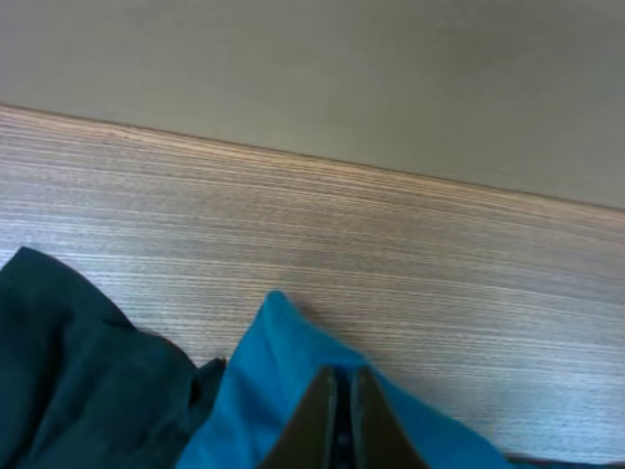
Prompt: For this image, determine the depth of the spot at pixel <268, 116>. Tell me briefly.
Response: The depth is 318 mm.

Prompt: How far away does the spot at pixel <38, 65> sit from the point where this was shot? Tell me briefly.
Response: 287 mm from the camera.

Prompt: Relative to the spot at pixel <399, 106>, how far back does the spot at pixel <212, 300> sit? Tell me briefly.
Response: Close to 45 mm.

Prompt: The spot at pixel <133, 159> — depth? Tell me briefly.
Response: It's 351 mm away.

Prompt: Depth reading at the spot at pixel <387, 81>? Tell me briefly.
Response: Depth: 261 mm.

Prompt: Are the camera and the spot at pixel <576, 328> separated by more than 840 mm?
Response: No.

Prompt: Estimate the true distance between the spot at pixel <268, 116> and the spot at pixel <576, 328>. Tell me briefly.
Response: I'd say 328 mm.

